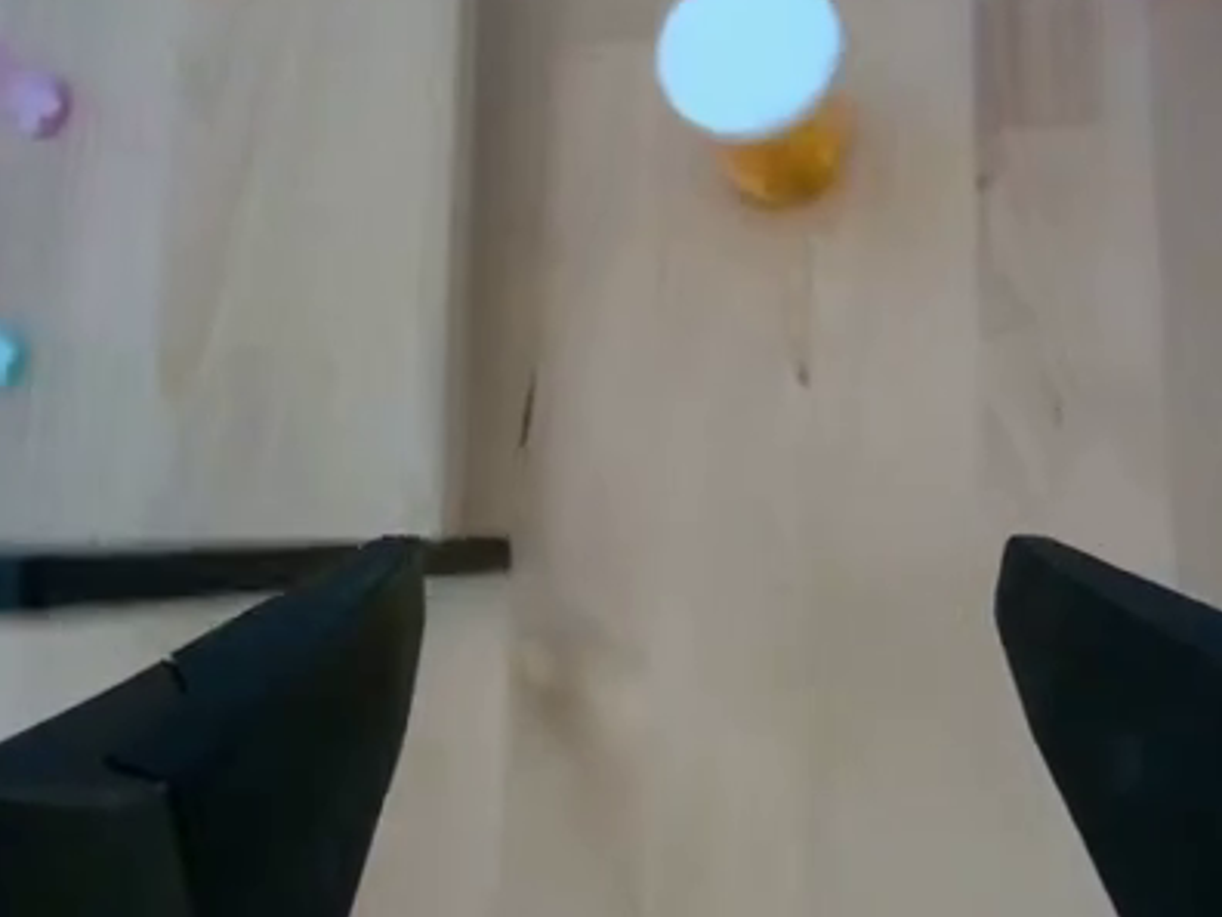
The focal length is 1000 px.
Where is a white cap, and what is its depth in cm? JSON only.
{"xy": [751, 38], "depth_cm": 24.7}
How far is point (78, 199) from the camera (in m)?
0.334
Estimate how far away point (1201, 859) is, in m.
0.074
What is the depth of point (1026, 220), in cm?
28.5
